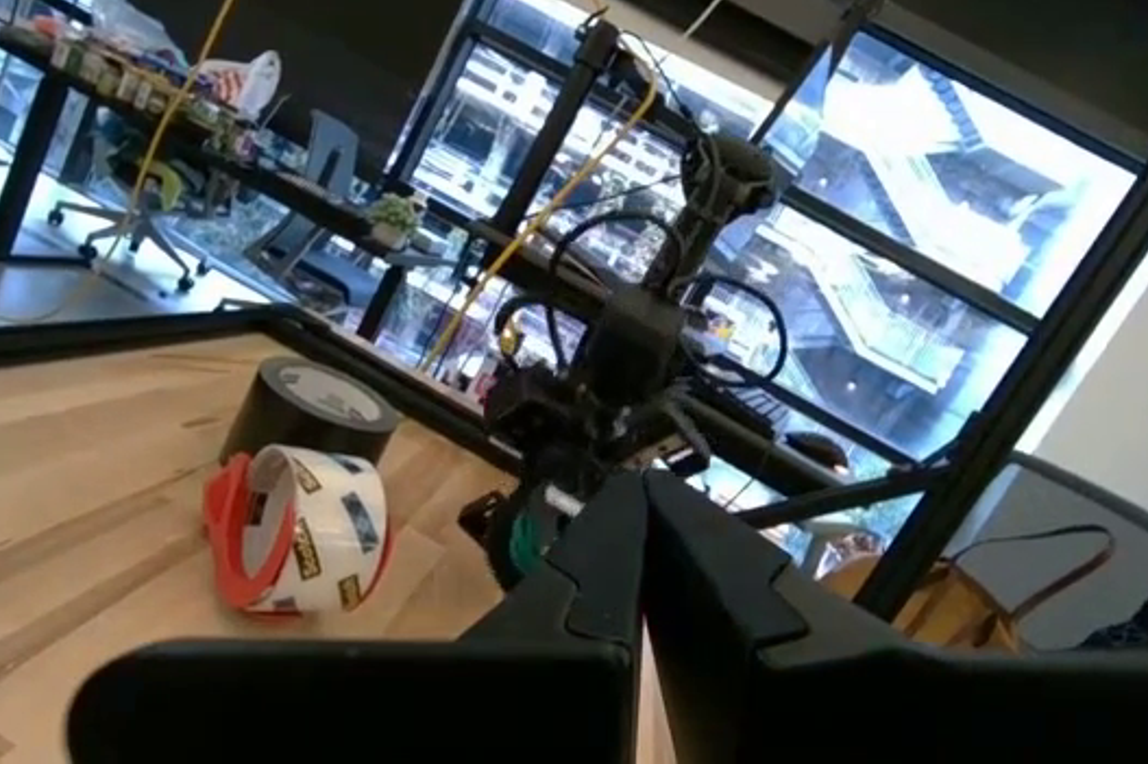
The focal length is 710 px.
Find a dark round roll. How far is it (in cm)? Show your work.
Pixel: (308, 408)
Edges: (240, 410), (393, 410)
Size in the image = 393 - 240 = 153 px
Real size: about 11.0 cm
Depth = focal length * real size / size in the image = 710 * 11.0 / 153 = 51.0 cm
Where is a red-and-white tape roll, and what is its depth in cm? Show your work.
Pixel: (295, 499)
Edges: (298, 449), (298, 612)
Size in the image = 612 - 449 = 163 px
Real size: about 8.4 cm
Depth = focal length * real size / size in the image = 710 * 8.4 / 163 = 36.6 cm
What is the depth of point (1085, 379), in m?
2.75
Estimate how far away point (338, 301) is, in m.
3.40
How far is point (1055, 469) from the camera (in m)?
1.54
